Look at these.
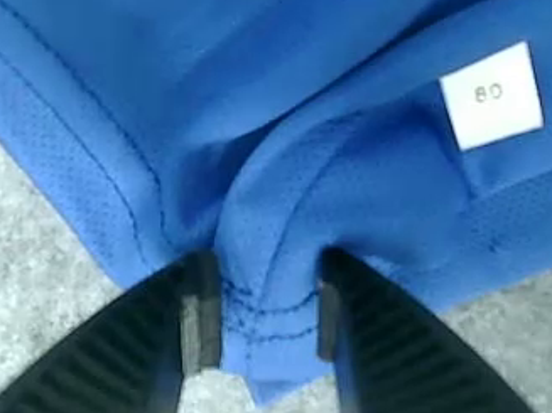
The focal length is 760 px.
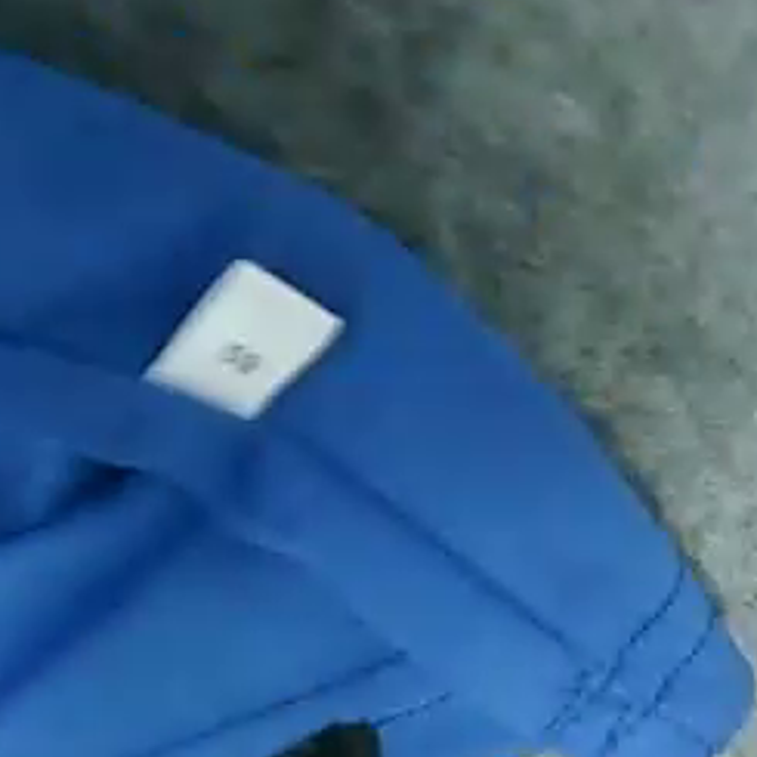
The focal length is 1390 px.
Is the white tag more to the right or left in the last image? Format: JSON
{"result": "left"}
